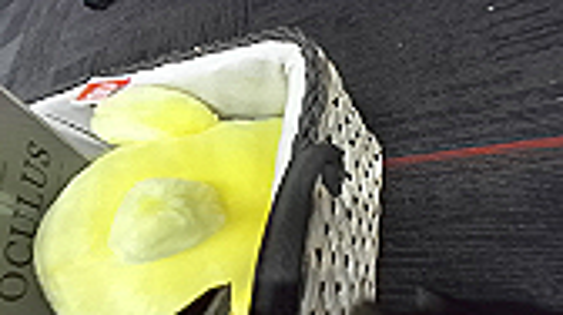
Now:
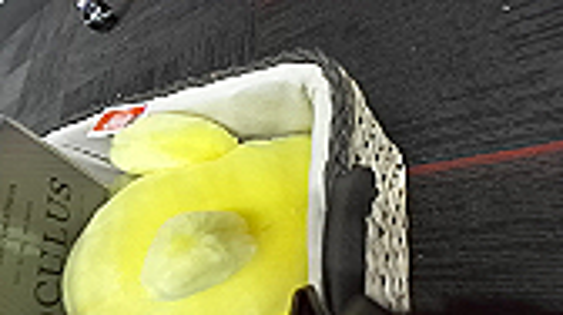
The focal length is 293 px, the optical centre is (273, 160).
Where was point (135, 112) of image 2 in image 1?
[119, 84]
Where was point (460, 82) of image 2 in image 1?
[442, 78]
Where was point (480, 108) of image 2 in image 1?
[458, 105]
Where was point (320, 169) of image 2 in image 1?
[288, 142]
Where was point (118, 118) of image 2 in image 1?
[102, 89]
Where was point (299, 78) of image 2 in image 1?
[279, 56]
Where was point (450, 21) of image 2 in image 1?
[437, 19]
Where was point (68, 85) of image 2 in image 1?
[59, 62]
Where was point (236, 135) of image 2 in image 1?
[216, 112]
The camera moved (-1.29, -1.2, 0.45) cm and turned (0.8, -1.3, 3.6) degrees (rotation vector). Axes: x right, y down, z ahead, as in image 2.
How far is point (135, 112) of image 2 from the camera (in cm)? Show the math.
Same point in image 1: (119, 84)
Lens distortion: small
With the camera's turn undone = (119, 84) rotated by (-0.8, 1.3, -3.6) degrees = (124, 99)
Parallax in y = 99 − 112 = -13 px
Pixels from centre = 99 − 160 = -61 px
Depth = (focal length × move down − pixels from centre × move ahead) ÷ parallax = (293 × (-1.2) − (-61) × 0.45) ÷ (-13) = (-351.6 − (-27.45)) ÷ (-13) = -324.15 ÷ (-13) = 24.9 cm
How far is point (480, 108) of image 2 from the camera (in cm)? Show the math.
Same point in image 1: (458, 105)
Lens distortion: small
With the camera's turn undone = (458, 105) rotated by (-0.8, 1.3, -3.6) degrees = (463, 97)
Parallax in x = 463 − 480 = -17 px
Pixels from centre = 463 − 273 = 190 px
Depth = (focal length × move right − pixels from centre × move ahead) ÷ parallax = (293 × (-1.29) − 190 × 0.45) ÷ (-17) = (-377.97 − 85.5) ÷ (-17) = -463.47 ÷ (-17) = 27.3 cm
